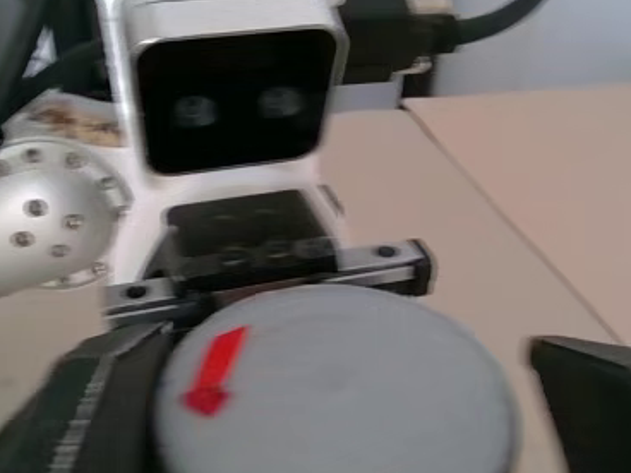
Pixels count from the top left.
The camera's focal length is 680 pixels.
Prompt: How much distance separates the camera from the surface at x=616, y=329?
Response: 41.8 centimeters.

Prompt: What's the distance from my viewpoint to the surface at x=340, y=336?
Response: 9.4 centimeters.

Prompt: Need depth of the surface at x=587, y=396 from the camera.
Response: 8.2 centimeters.

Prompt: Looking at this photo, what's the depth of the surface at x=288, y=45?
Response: 12.9 centimeters.

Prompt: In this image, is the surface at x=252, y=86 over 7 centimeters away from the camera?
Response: Yes.

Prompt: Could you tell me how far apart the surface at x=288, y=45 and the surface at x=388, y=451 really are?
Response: 8.0 centimeters.

